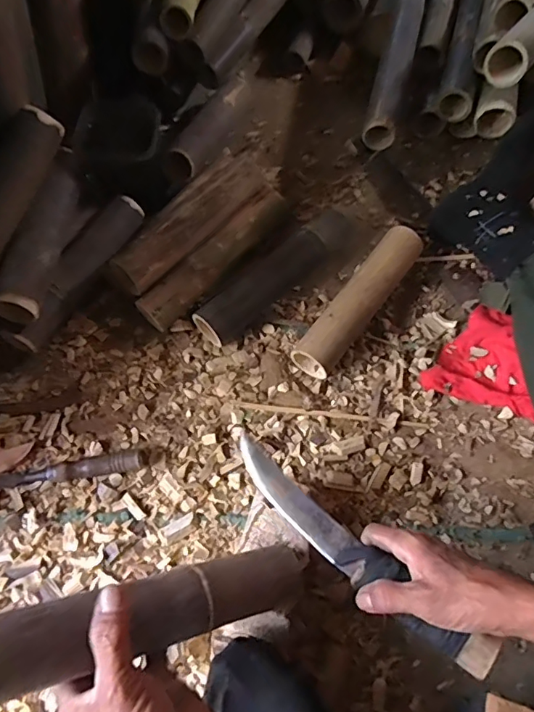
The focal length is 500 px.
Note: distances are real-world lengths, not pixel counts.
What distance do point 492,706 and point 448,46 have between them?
93.1 centimetres

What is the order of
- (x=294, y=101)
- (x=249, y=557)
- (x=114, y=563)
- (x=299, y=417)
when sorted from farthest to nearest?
(x=294, y=101)
(x=299, y=417)
(x=114, y=563)
(x=249, y=557)

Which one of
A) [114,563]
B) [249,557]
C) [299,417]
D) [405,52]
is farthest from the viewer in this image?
[405,52]

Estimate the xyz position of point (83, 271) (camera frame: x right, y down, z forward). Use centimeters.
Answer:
(-25.8, -11.9, 69.8)

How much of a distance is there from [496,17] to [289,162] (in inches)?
14.28

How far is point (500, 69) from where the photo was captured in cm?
58.5

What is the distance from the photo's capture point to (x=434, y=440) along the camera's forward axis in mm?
633

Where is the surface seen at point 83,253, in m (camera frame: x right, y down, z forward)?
(-0.257, -0.144, 0.694)

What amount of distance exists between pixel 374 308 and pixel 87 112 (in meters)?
0.502

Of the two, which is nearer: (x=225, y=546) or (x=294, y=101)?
(x=225, y=546)

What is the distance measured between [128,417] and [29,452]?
0.124m

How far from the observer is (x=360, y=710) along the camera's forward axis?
19.97 inches

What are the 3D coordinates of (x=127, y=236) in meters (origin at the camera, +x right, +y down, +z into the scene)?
(-0.207, -0.178, 0.733)

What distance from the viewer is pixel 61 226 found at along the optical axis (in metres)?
0.644

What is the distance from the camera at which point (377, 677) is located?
515 millimetres

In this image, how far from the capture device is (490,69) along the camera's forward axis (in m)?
0.592

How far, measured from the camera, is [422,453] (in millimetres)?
624

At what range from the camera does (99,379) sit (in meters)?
0.658

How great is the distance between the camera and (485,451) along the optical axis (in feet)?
2.050

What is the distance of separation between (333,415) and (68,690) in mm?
399

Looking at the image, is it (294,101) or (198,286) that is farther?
(294,101)

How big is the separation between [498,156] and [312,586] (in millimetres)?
710

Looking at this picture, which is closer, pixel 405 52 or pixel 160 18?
pixel 160 18
